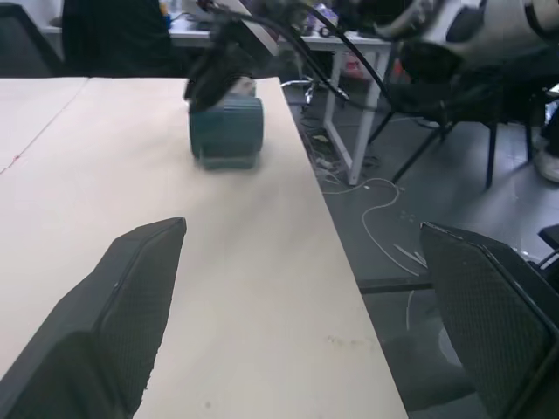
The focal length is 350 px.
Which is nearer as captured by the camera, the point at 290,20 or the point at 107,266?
the point at 107,266

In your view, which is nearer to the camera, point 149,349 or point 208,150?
point 149,349

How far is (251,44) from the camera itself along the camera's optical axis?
31.4 cm

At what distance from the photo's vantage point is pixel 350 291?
315 millimetres

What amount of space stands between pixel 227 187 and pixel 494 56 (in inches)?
12.46

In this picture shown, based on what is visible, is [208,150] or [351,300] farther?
[208,150]

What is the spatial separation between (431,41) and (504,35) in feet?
0.202

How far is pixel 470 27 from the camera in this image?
1.051ft

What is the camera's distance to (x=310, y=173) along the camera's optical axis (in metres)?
0.468

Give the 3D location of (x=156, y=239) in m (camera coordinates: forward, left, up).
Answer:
(0.080, 0.028, -0.007)

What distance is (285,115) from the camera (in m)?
0.608

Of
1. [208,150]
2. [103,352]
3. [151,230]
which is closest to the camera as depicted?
[103,352]

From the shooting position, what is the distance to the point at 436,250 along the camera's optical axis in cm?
9.3

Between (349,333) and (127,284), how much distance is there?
0.249 m

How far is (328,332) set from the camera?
28.1 centimetres

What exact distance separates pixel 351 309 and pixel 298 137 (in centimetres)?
32.1

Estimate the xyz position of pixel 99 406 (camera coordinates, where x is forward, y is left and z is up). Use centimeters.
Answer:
(6.0, 3.2, -3.5)

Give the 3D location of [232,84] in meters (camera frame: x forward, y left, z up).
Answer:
(0.351, 0.047, 0.130)

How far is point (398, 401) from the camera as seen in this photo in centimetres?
23.8

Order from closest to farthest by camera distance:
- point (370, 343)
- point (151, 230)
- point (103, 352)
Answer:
point (103, 352) < point (151, 230) < point (370, 343)

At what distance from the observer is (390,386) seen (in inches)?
9.74

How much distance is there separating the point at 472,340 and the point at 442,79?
355 mm
